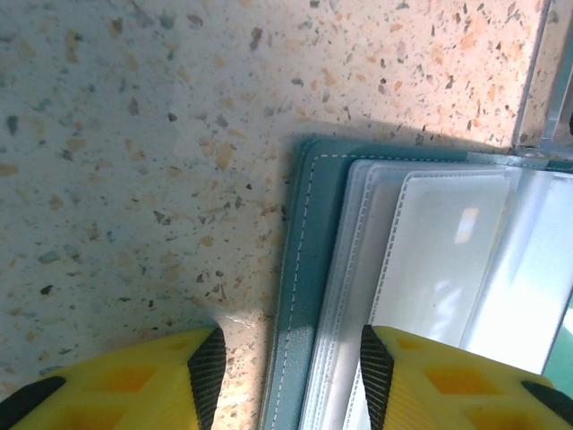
The distance from the camera to the spot at (x=309, y=268) is 9.0 cm.
The distance of the spot at (x=423, y=91) from the spot at (x=345, y=126) is about 2.6 cm.
Measured from the camera, the spot at (x=177, y=24) is 6.3 cm away.
Between the spot at (x=423, y=91) and the spot at (x=256, y=30), the nearer to the camera turns out to be the spot at (x=256, y=30).
Measured from the camera, the spot at (x=264, y=88) is 7.4 cm away.
